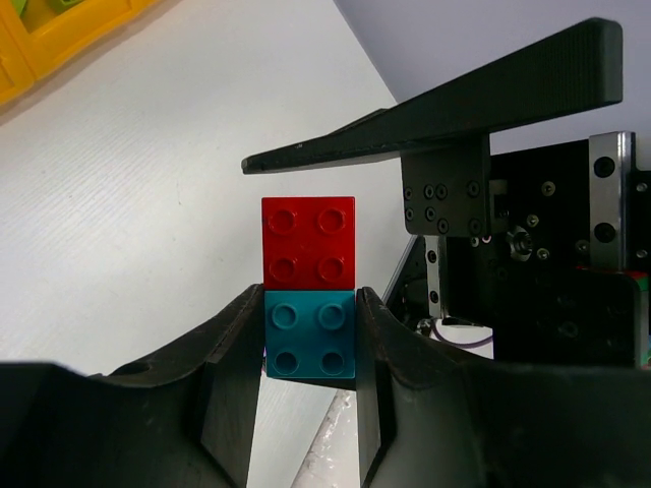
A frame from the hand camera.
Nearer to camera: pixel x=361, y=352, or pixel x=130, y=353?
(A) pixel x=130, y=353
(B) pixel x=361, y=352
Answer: (B)
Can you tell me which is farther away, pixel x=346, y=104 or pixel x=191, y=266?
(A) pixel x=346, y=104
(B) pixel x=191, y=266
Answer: (A)
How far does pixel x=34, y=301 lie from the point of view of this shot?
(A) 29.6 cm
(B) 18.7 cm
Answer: (A)
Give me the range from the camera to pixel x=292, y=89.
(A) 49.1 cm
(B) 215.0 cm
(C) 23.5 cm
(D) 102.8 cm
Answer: (A)
